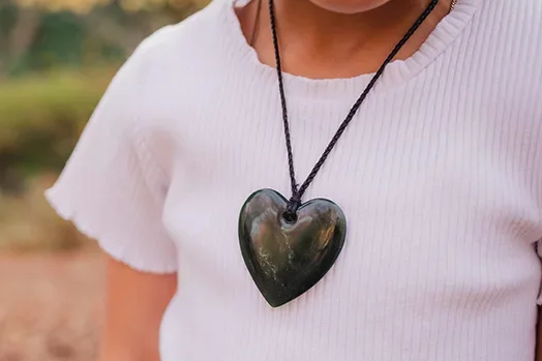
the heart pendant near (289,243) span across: 7 cm
